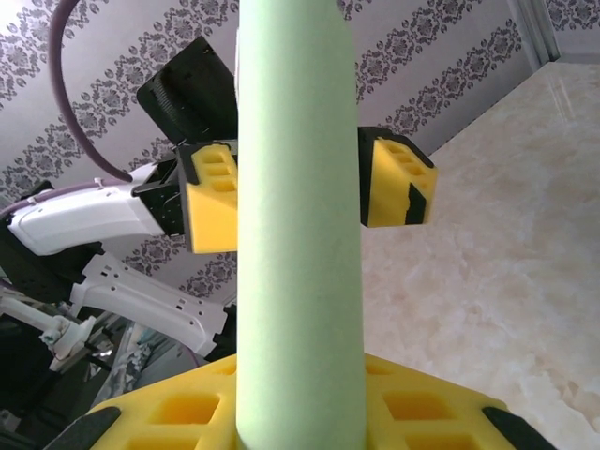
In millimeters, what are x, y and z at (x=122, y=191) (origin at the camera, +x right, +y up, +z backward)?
(-168, 35, -346)

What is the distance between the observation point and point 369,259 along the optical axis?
0.661 metres

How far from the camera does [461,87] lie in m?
0.772

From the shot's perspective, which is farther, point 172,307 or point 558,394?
point 172,307

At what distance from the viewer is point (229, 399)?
0.218 ft

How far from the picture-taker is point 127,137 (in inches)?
26.25

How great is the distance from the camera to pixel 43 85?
23.91 inches

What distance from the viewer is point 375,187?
8.92 inches

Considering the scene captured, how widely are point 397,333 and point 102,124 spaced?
604mm

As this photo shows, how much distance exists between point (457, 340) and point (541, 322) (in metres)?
0.094

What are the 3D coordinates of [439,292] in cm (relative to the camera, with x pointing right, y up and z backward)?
(19.6, -8.9, -51.8)

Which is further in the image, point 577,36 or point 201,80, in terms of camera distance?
point 577,36

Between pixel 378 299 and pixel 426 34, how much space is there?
52.3cm

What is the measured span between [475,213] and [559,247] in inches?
5.53

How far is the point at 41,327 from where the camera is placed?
21.39 inches

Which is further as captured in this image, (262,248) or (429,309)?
(429,309)

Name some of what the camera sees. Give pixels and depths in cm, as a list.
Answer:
- paper [295,234]: 5.3 cm

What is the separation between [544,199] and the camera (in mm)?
511
